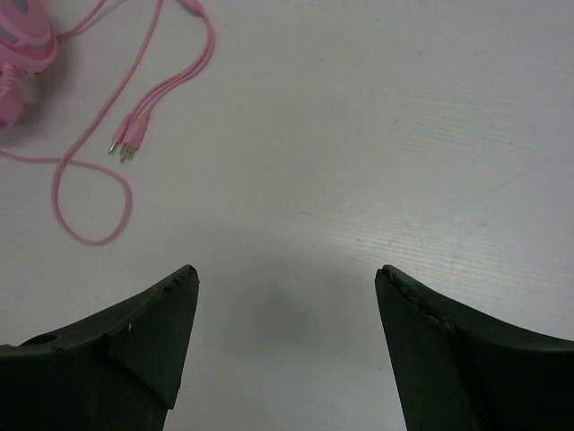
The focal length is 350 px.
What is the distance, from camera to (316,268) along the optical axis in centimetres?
31.4

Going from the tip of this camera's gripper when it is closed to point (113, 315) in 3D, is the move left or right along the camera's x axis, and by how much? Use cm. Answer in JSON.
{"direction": "left", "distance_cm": 4.3}

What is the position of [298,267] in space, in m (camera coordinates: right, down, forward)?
(0.010, 0.042, 0.317)

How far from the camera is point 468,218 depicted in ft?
0.970

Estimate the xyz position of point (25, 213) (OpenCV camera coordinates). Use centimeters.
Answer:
(-27.7, -0.8, 37.3)

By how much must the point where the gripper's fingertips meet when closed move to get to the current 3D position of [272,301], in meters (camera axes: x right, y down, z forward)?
(-0.012, 0.050, 0.170)

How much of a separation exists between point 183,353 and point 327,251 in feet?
0.670

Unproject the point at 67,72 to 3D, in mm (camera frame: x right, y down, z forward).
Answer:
(-239, -161, 382)

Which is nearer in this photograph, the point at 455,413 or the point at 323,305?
the point at 455,413

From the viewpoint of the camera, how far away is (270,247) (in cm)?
32.3

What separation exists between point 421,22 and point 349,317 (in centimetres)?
27.4

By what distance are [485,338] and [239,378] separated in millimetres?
285

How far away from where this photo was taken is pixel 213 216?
33.6cm

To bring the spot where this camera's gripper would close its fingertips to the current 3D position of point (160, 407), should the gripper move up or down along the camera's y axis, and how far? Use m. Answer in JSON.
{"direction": "down", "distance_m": 0.032}

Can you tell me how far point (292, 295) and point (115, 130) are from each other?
248 millimetres

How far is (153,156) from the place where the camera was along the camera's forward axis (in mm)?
353

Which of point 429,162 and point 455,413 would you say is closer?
point 455,413

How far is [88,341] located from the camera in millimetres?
72

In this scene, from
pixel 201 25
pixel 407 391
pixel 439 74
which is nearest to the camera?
pixel 407 391

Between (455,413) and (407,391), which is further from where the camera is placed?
(407,391)

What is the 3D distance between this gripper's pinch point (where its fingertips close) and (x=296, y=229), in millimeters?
173

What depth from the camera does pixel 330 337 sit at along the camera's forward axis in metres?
0.307

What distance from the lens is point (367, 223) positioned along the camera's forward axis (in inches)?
12.22

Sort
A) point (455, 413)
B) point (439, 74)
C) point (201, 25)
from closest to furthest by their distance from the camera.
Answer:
point (455, 413) < point (439, 74) < point (201, 25)

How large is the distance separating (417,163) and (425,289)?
0.222m

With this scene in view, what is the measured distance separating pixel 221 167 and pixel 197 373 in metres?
0.193

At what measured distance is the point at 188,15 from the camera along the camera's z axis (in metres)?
0.362
